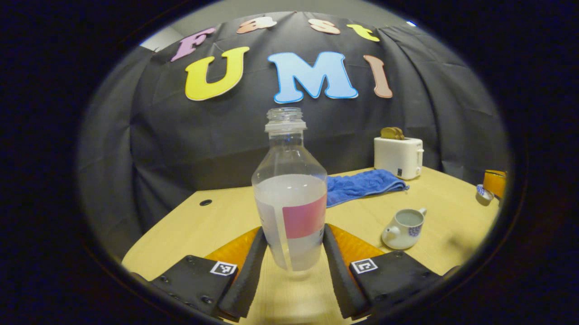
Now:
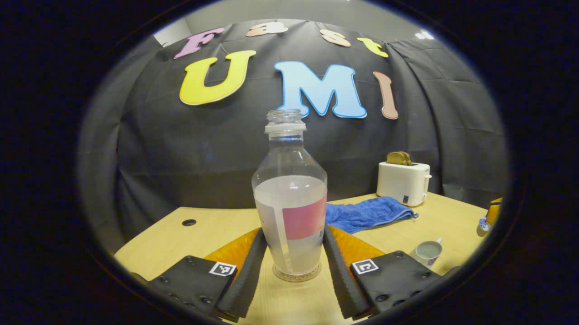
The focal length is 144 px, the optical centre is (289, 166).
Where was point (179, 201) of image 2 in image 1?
[195, 185]
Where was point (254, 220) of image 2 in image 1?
hidden
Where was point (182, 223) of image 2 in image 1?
[200, 203]
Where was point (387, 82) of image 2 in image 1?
[379, 65]
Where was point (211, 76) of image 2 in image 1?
[211, 74]
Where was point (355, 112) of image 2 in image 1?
[347, 93]
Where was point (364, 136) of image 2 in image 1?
[358, 115]
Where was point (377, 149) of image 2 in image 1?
[372, 125]
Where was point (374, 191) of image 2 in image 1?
[372, 164]
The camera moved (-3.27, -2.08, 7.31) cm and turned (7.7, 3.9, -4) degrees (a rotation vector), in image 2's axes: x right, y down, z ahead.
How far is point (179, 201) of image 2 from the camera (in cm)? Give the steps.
Match in image 1: (195, 185)
Lens distortion: too large to triangulate
Depth by eye ≈ 49.7 cm
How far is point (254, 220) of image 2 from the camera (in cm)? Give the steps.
Match in image 1: hidden, so can't triangulate
Depth by eye ≈ 45.7 cm
